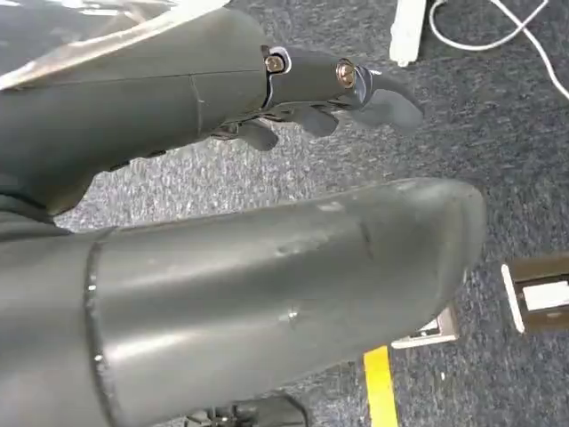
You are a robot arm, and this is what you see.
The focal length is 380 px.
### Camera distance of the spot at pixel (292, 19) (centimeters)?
around 83.8 centimeters

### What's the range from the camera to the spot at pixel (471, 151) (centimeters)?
around 66.8 centimeters

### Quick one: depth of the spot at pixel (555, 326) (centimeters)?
around 57.5 centimeters

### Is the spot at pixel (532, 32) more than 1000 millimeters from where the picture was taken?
no

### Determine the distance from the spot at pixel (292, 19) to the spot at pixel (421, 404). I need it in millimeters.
around 807 millimeters

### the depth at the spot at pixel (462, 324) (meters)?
around 0.616 meters

